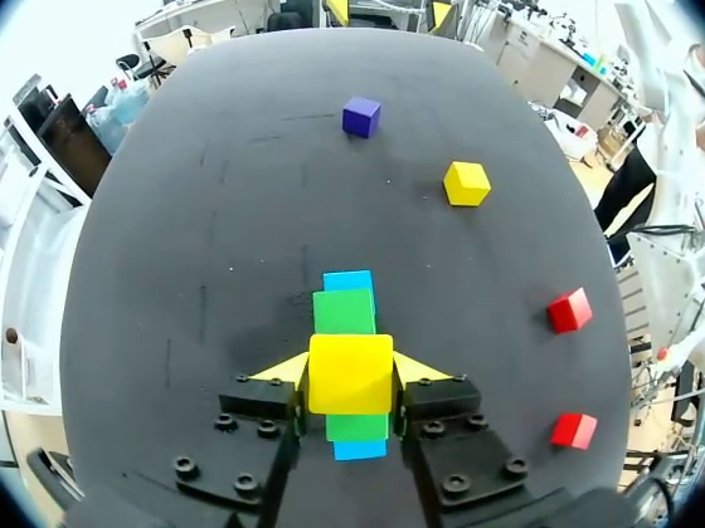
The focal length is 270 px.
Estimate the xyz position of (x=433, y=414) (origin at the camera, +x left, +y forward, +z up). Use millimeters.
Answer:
(-25, 69, -46)

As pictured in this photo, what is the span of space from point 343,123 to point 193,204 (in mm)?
174

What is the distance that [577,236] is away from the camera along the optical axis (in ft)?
0.767

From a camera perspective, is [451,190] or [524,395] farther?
[451,190]

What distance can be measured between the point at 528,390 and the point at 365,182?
0.238m

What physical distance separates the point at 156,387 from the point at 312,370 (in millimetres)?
170

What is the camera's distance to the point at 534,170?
267 mm

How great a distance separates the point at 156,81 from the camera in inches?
47.32

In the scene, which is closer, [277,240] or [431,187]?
[277,240]

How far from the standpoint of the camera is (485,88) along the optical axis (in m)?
0.336

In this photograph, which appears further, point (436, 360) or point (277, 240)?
point (277, 240)

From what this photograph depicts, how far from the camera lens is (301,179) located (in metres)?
0.234

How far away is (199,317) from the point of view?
0.181 meters

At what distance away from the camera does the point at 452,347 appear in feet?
0.604

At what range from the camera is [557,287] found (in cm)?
20.8

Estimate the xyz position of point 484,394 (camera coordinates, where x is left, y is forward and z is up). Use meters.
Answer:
(-0.102, 0.170, -0.102)

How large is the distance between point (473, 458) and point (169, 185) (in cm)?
31.9

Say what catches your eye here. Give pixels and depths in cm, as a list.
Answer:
- yellow cube [350, 375]: 8.9 cm
